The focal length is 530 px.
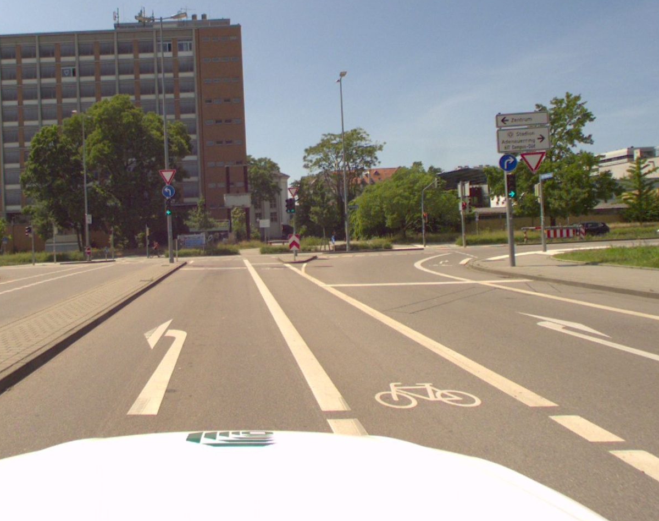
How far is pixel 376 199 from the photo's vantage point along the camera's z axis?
63.3 m

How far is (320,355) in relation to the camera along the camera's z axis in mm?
6813

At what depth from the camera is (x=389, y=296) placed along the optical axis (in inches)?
509

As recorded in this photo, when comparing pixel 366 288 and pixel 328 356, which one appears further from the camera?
pixel 366 288

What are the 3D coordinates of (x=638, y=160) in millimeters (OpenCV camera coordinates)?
(32231, -10871, 64997)

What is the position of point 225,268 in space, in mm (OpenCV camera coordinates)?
(-4781, 341, 23325)

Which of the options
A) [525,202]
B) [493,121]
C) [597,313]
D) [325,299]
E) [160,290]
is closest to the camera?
[597,313]

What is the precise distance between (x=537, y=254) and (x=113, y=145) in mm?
50003

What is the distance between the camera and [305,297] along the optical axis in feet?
41.4

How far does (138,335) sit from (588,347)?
6041 mm

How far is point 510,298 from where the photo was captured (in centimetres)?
1275

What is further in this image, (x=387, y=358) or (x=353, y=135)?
(x=353, y=135)

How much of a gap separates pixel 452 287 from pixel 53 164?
2217 inches

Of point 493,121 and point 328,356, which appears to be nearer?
point 328,356

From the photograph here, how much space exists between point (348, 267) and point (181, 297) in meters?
11.1

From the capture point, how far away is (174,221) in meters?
63.8

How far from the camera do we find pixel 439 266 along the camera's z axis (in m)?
23.3

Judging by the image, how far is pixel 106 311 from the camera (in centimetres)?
936

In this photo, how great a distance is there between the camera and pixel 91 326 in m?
8.13

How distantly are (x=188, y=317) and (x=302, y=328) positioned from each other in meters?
2.34

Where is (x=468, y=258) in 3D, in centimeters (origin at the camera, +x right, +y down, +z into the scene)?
(599, -14, 2613)

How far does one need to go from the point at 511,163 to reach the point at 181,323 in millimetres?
14456

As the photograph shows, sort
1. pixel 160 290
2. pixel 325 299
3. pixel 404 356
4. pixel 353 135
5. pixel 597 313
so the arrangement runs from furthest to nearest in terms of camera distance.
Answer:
pixel 353 135 > pixel 160 290 > pixel 325 299 > pixel 597 313 > pixel 404 356
